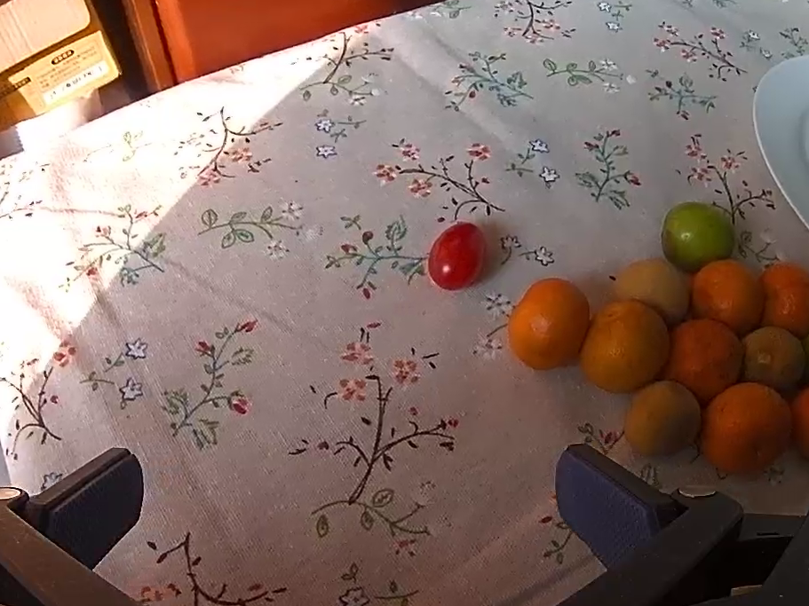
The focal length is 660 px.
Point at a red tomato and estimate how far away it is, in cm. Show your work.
Pixel: (461, 252)
Endpoints: (457, 224), (457, 289)
Size in pixels = 289 - 224 = 65 px
Physical size ≈ 2.6 cm
Depth = focal length · physical size / size in pixels = 660 · 2.6 / 65 = 26.4 cm
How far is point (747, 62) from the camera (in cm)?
33.3
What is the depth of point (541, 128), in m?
0.310
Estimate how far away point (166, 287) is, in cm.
26.3
